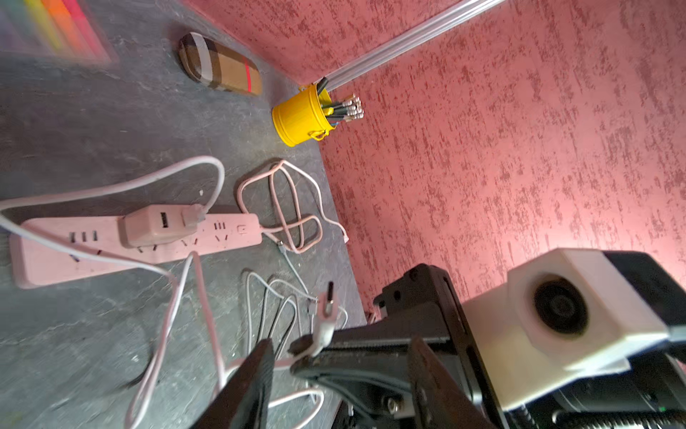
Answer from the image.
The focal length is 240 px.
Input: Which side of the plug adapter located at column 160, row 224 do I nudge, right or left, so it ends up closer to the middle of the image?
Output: left
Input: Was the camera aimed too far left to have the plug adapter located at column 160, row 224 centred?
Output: no
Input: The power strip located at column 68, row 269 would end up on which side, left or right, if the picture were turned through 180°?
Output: right
